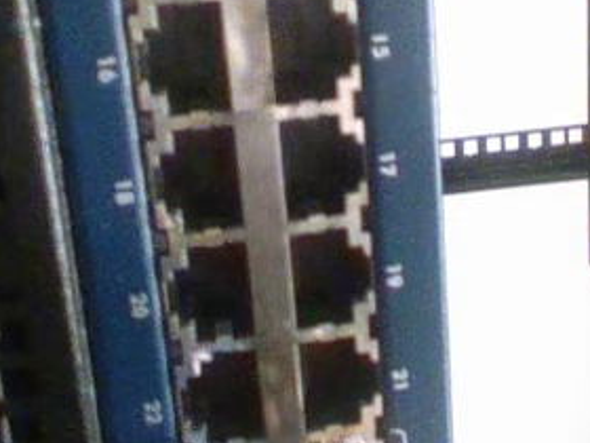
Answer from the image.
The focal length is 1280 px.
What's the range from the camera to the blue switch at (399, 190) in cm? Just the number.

15.6

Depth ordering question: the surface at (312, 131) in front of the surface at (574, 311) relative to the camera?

Yep

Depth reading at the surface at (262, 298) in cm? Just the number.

15.7

